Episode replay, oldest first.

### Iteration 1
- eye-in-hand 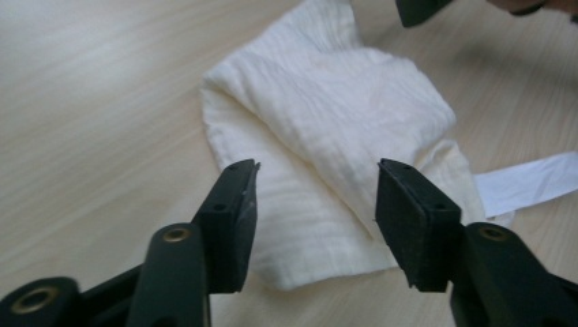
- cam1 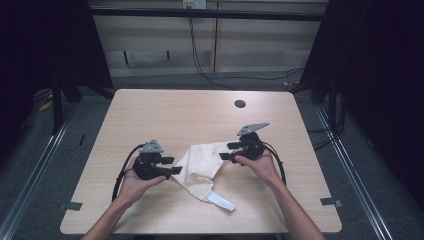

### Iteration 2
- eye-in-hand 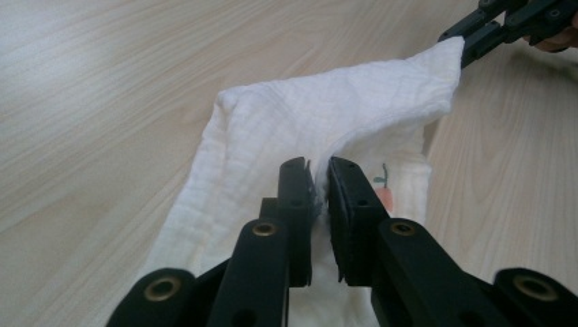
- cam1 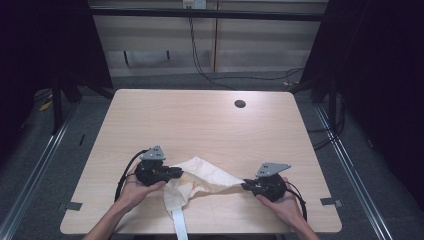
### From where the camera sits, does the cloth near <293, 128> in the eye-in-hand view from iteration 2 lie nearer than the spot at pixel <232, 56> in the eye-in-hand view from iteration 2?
Yes

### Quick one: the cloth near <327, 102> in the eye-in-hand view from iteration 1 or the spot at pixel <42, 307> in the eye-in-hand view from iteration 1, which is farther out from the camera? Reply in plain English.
The cloth near <327, 102> in the eye-in-hand view from iteration 1 is further away.


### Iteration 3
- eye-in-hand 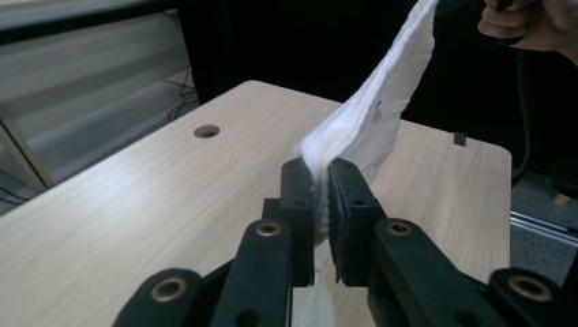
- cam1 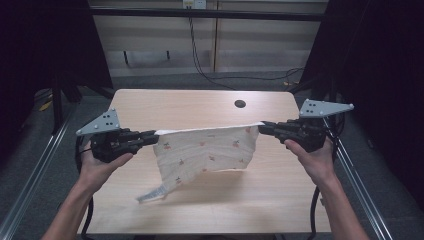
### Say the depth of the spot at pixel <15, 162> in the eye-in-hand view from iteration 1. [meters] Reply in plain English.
0.155 m, roughly.

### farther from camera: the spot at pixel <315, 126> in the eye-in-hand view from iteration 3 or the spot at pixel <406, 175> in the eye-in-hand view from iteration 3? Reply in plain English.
That would be the spot at pixel <315, 126> in the eye-in-hand view from iteration 3.

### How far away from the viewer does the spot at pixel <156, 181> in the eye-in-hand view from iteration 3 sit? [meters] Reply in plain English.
Looks like 0.465 m.

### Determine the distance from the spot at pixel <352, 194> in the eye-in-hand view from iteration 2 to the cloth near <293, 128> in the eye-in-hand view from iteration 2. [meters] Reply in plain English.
Straight line: 0.087 m.

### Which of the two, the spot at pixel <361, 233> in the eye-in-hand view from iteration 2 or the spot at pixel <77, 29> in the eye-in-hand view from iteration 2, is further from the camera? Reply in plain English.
The spot at pixel <77, 29> in the eye-in-hand view from iteration 2 sits farther back.

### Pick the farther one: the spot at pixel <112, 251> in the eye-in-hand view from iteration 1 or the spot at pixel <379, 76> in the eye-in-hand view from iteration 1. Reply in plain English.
The spot at pixel <379, 76> in the eye-in-hand view from iteration 1, it's more distant.

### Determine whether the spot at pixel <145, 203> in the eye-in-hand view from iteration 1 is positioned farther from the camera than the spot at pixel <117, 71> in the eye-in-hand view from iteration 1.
No

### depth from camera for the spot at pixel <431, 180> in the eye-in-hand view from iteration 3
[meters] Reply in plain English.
The camera is 0.470 m from the spot at pixel <431, 180> in the eye-in-hand view from iteration 3.

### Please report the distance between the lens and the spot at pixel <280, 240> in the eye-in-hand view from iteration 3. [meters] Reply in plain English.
Looks like 0.066 m.

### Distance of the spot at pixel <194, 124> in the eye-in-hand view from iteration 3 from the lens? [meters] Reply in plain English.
Close to 0.597 m.

